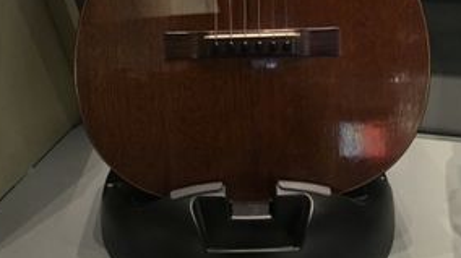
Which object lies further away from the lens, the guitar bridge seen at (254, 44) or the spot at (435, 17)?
spot at (435, 17)
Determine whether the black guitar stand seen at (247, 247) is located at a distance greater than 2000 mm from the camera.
no
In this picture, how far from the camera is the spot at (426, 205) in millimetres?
1077
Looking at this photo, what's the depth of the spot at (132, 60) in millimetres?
940
